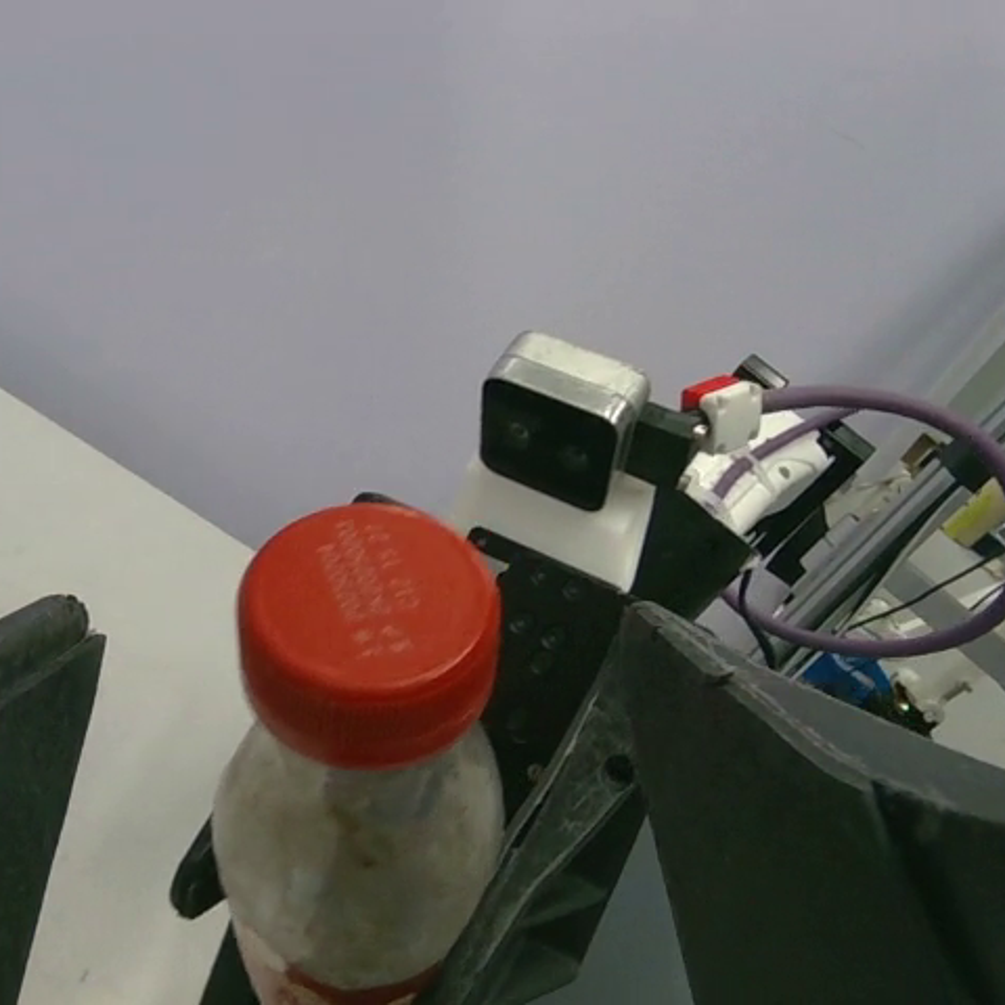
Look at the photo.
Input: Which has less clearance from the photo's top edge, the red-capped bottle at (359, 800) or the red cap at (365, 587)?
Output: the red cap
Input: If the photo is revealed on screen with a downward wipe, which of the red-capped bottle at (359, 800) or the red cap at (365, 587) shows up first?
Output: the red cap
